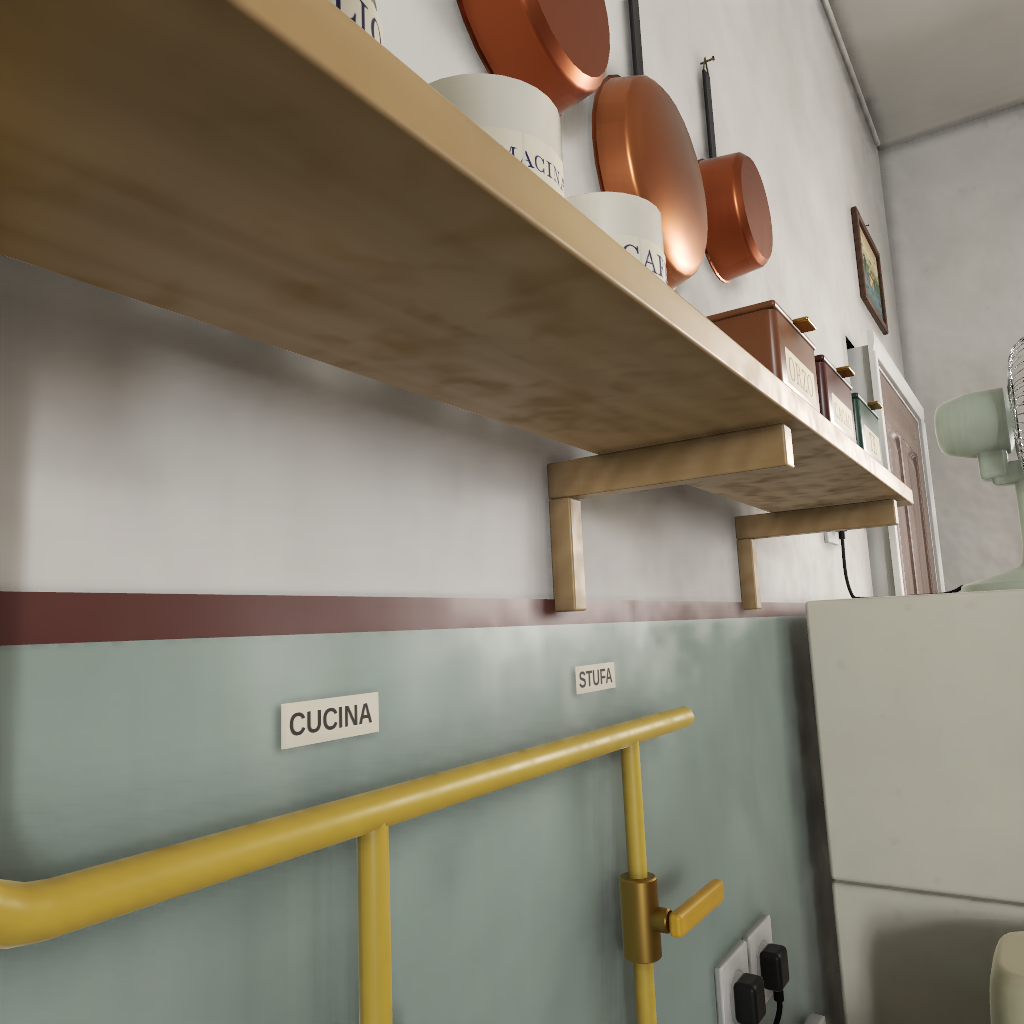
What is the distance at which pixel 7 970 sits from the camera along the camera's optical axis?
289mm

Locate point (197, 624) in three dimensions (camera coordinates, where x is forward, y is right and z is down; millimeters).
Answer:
(368, -144, 51)

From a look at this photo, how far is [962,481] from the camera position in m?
2.659

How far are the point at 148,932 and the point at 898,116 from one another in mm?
3169

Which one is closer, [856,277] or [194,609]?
[194,609]

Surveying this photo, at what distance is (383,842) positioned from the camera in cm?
40.1

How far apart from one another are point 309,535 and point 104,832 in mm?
169

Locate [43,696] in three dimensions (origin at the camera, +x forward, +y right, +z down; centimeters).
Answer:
(31.0, -18.0, 7.1)

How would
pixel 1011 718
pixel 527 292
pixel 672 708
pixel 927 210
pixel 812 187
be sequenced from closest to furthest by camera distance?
pixel 527 292 < pixel 672 708 < pixel 1011 718 < pixel 812 187 < pixel 927 210

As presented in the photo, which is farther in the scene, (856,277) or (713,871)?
(856,277)

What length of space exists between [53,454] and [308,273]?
0.131 metres

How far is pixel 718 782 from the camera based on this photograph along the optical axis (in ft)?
2.909

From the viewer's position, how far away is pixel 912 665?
1.042 meters

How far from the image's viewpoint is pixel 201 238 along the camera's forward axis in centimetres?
26.7

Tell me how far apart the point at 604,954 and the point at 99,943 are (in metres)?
0.439

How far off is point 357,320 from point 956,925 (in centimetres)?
106.6

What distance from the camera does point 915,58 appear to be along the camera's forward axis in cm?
243.3

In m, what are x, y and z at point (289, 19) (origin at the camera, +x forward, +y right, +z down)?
(0.181, -0.050, -0.111)

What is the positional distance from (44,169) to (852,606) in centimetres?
107.0

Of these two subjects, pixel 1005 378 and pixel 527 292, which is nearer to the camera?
pixel 527 292

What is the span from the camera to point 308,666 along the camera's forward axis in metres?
0.421

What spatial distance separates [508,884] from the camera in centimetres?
54.4

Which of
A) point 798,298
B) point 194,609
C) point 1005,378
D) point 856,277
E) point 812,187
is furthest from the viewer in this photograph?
point 1005,378
